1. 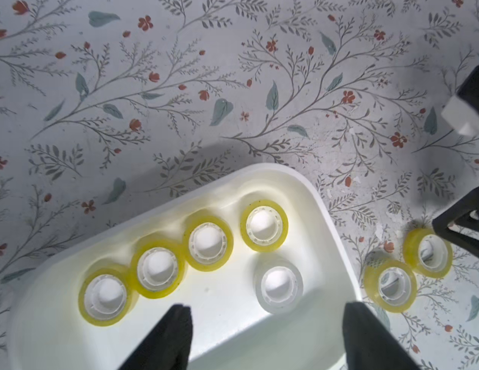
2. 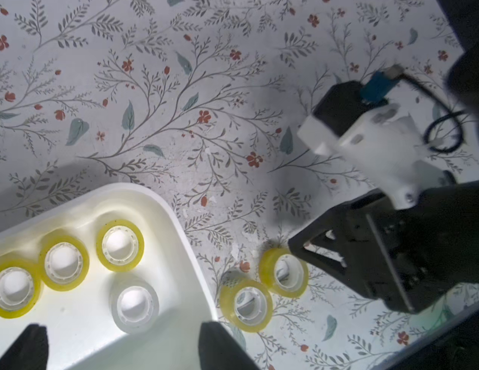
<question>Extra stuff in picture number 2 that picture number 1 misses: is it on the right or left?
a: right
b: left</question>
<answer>a</answer>
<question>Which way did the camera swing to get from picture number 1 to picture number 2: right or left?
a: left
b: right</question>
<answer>b</answer>
